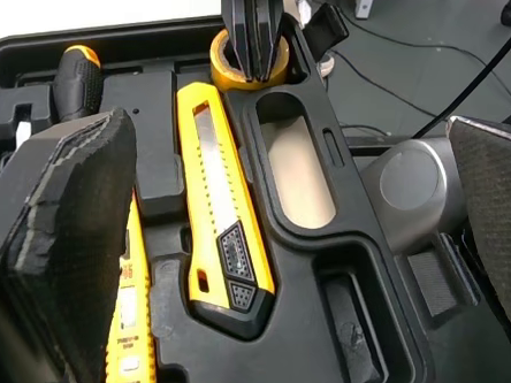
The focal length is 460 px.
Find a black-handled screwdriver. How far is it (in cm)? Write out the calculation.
Location: (77, 82)
Endpoints: (52, 86), (102, 78)
Size in the image = √((102 - 52)² + (86 - 78)²) = 51 px
Physical size ≈ 2.6 cm
Depth = focal length · physical size / size in the image = 460 · 2.6 / 51 = 23.5 cm
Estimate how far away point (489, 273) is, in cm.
8.7
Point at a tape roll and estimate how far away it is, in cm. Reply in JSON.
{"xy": [228, 78], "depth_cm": 25.3}
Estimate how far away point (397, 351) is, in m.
0.178
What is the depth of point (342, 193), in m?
0.220
